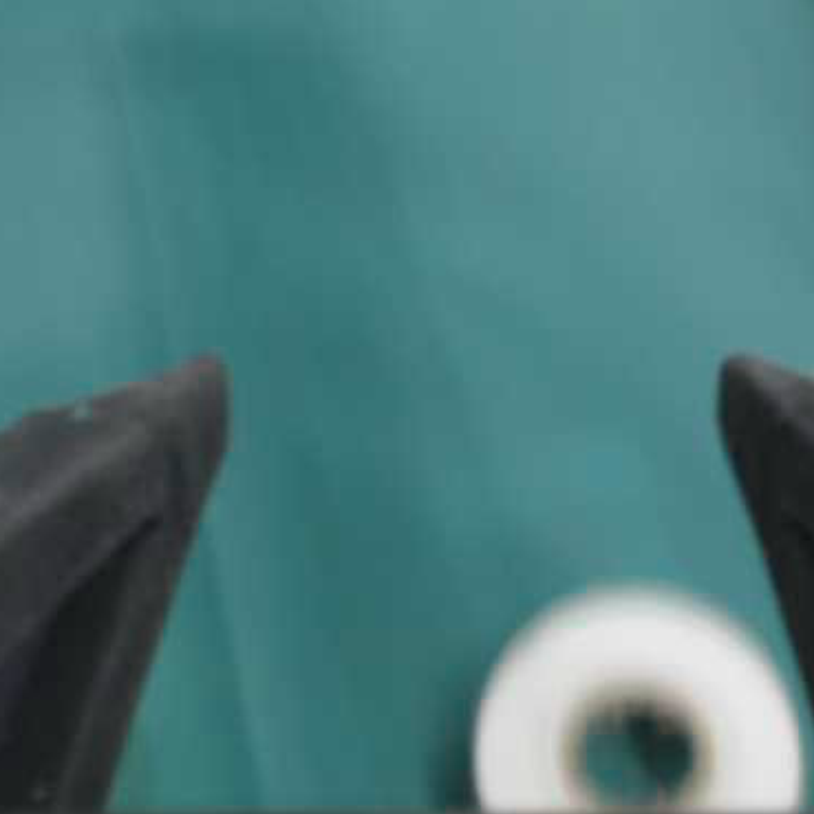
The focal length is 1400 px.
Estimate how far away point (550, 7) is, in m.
0.45
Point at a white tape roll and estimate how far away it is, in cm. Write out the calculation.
Location: (609, 654)
Edge pixels: (481, 702), (787, 699)
Span in the image = sqrt((787 - 481)^2 + (702 - 699)^2) = 306 px
True span ≈ 7.5 cm
Distance = focal length * true span / span in the image = 1400 * 7.5 / 306 = 34.3 cm
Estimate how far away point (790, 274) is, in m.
0.41
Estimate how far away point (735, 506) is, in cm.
37.8
